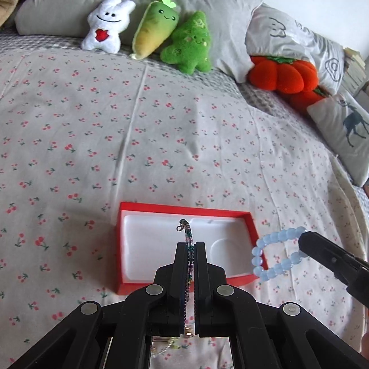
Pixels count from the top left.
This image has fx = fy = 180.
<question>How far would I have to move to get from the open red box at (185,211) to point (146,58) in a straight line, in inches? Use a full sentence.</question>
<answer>The distance of the open red box at (185,211) from point (146,58) is about 20.8 inches.</answer>
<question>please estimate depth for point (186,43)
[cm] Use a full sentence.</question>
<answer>Point (186,43) is at a depth of 51.0 centimetres.</answer>
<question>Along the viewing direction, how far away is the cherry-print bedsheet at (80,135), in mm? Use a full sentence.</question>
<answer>The estimated depth of the cherry-print bedsheet at (80,135) from the camera is 305 millimetres.</answer>
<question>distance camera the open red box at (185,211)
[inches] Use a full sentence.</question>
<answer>Along the camera's viewing axis, the open red box at (185,211) is 10.0 inches out.</answer>
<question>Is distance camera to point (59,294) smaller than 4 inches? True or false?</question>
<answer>false</answer>
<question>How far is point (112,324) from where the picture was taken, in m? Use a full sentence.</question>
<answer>From where the picture was taken, point (112,324) is about 0.060 metres away.</answer>
